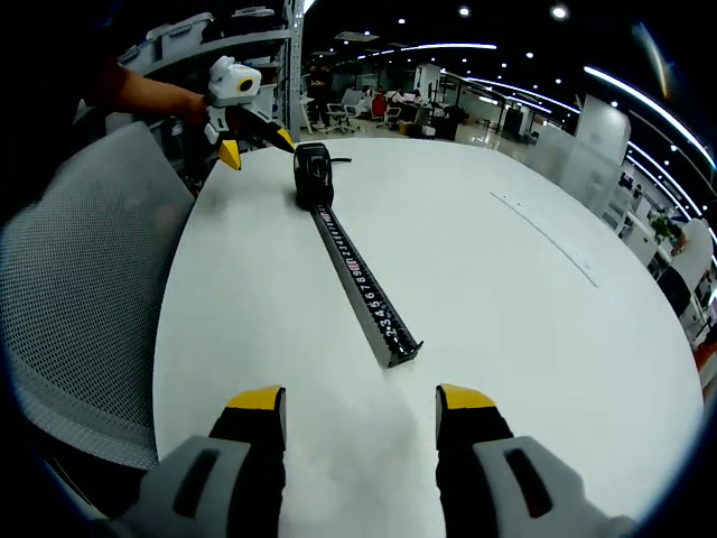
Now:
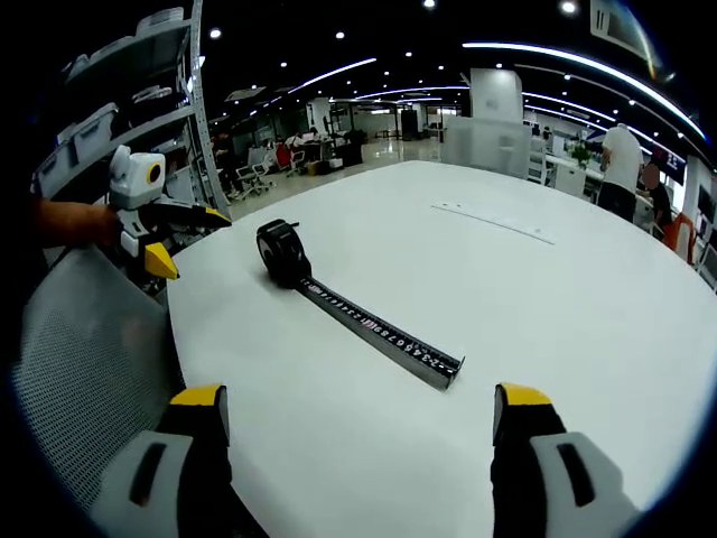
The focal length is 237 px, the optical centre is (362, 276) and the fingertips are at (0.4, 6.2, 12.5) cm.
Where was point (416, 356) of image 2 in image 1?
[375, 317]
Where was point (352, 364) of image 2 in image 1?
[317, 298]
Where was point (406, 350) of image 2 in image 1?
[370, 305]
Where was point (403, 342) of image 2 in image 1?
[373, 296]
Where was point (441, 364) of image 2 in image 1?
[397, 337]
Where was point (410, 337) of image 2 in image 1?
[383, 295]
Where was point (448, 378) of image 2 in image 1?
[393, 357]
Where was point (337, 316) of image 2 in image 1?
[329, 247]
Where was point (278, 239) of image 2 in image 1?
[309, 158]
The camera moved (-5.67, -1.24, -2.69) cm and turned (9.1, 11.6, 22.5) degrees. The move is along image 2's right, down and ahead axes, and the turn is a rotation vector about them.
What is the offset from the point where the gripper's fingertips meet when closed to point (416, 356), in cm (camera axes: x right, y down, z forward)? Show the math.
In image 1: (375, 317)
Lens distortion: small
With the camera's turn undone = (375, 317) rotated by (-9.1, -11.6, -22.5) degrees = (350, 357)
Parallax in x = 350 - 416 = -66 px
Pixels from centre = 350 - 362 = -12 px
Depth = (focal length · move right - pixels from centre · move ahead) / parallax = (237 · (-5.67) - (-12) · (-2.69)) / (-66) = (-1343.79 - 32.28) / (-66) = -1376.07 / (-66) = 20.8 cm
Right of the camera ≈ 5.0 cm
Down from the camera ≈ 7.4 cm
From the fingertips = (right, down, depth) - fingertips = (5.0, 7.4, 20.8) - (0.4, 6.2, 12.5) = (4.6, 1.2, 8.3) cm
Between the fingers? no
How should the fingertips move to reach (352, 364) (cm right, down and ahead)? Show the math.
In image 1: (317, 298)
Lens distortion: small
With the camera's turn undone = (317, 298) rotated by (-9.1, -11.6, -22.5) degrees = (284, 366)
Parallax in x = 284 - 352 = -68 px
Pixels from centre = 284 - 362 = -78 px
Depth = (focal length · move right - pixels from centre · move ahead) / parallax = (237 · (-5.67) - (-78) · (-2.69)) / (-68) = (-1343.79 - 209.82) / (-68) = -1553.61 / (-68) = 22.8 cm
Right of the camera ≈ -1.0 cm
Down from the camera ≈ 8.9 cm
From the fingertips = (right, down, depth) - fingertips = (-1.0, 8.9, 22.8) - (0.4, 6.2, 12.5) = (-1.4, 2.7, 10.3) cm
Between the fingers? no
